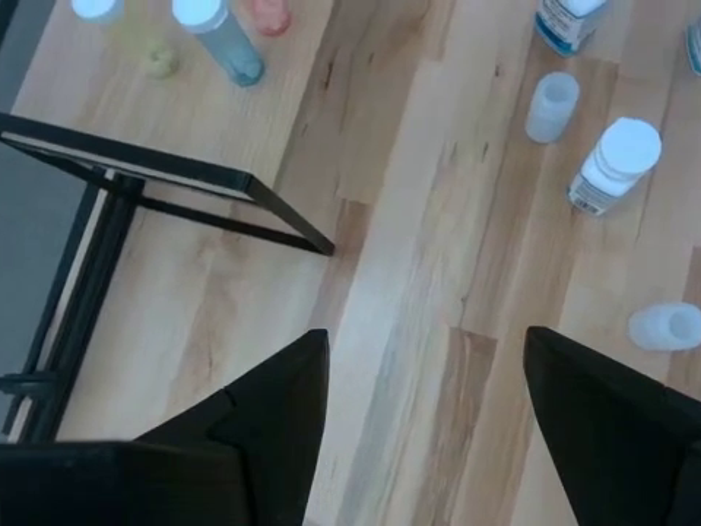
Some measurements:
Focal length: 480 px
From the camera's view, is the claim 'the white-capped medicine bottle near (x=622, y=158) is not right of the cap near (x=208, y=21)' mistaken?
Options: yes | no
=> yes
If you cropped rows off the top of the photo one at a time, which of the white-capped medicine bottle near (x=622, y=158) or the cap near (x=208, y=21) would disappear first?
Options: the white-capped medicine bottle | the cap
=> the cap
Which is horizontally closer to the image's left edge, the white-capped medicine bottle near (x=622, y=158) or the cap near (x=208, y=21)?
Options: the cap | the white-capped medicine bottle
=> the cap
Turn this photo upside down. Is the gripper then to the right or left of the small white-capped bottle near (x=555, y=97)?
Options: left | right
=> right
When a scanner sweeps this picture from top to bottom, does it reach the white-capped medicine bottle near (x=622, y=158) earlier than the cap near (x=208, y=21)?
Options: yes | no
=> no
